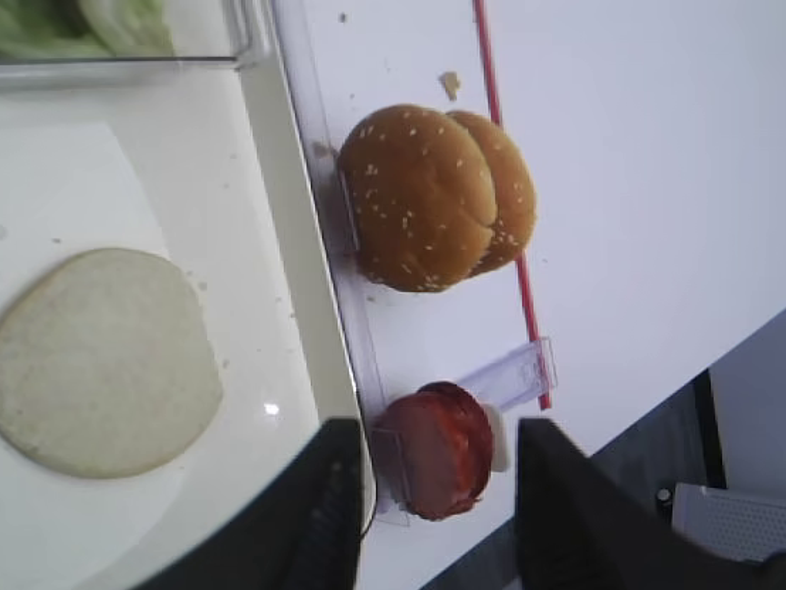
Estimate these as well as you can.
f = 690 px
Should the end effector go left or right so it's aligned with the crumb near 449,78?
Right

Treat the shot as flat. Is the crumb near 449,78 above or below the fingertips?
Above

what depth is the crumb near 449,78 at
43.1 cm

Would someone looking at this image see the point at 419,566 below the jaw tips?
Yes

